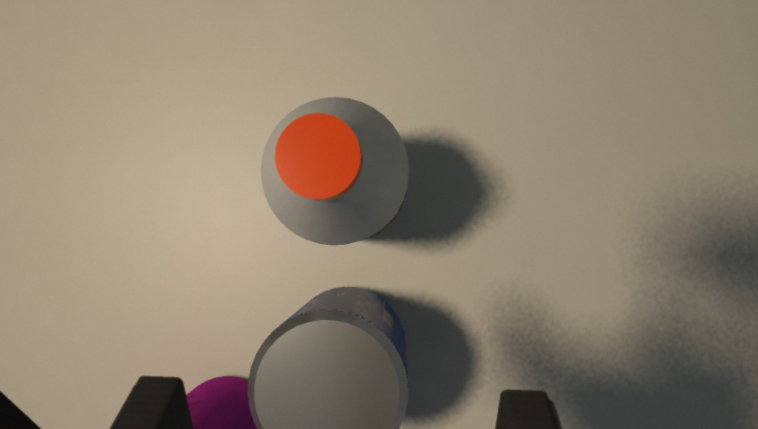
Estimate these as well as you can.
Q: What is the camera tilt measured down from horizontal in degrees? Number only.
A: 88
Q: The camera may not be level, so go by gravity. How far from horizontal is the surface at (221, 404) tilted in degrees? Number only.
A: 90
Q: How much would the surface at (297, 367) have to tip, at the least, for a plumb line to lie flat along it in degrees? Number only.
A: 90
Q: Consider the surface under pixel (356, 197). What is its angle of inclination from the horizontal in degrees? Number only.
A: 60
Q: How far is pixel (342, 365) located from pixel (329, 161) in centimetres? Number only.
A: 10
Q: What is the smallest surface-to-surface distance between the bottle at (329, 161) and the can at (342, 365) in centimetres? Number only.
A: 3
